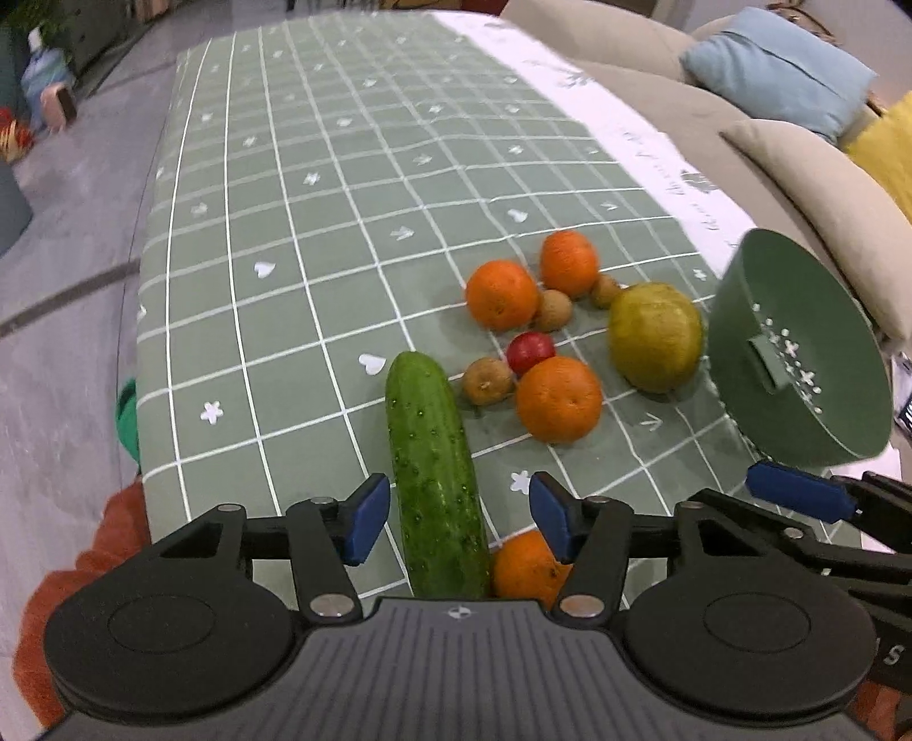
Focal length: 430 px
### Seen from the camera, does reaching the cucumber @ <444, 541> from its left put the hand between the yellow fruit @ <654, 322> and the cucumber @ <444, 541>?
no

### If you extend the line from the yellow fruit @ <654, 322> through the cucumber @ <444, 541> beyond the cucumber @ <444, 541>, does it keep heading left or right horizontally?
left

